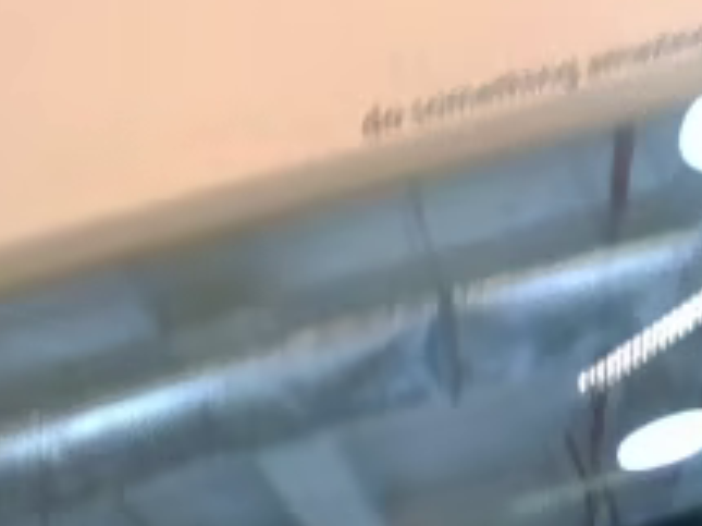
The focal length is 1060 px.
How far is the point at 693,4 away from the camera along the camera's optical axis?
1048 millimetres

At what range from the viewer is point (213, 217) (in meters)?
1.046

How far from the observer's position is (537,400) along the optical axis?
5.920 ft

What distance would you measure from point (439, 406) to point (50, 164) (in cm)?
94.5

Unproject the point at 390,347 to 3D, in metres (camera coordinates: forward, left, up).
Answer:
(1.753, -0.070, -0.140)

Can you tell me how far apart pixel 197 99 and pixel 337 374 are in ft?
2.655

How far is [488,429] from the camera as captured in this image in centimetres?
182.6

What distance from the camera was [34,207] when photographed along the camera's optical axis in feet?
3.421

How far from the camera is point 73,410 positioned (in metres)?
1.835

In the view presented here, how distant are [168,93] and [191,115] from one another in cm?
3.2

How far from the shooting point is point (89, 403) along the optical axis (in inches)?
72.05

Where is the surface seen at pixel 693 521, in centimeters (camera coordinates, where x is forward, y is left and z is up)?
(104.9, -35.1, -26.4)

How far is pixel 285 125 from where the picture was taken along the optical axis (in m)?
1.043

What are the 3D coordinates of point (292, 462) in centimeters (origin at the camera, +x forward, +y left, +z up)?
(185.6, 9.5, -34.4)

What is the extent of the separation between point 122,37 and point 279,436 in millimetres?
939

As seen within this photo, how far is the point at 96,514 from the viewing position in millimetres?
1913

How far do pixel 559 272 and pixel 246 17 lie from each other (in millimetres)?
813

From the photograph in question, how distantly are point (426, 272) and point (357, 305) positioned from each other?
12.3cm
